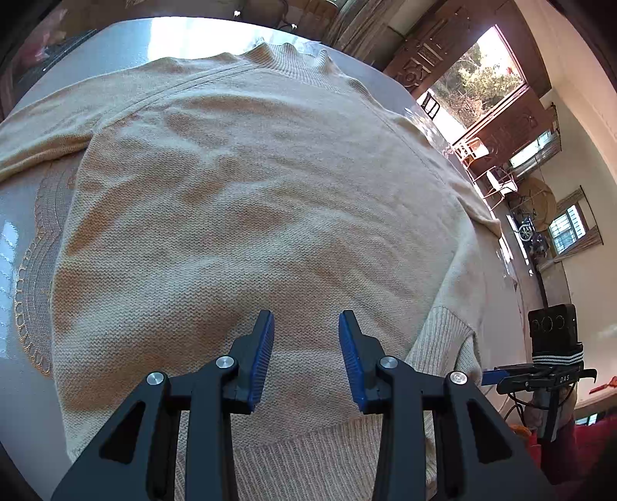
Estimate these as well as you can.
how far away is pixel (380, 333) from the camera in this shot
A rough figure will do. 15 cm
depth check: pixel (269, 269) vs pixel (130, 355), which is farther Pixel (269, 269)
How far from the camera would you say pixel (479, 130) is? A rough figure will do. 266 cm
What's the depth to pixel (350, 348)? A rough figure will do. 9 cm
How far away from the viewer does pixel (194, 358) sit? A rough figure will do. 10 cm
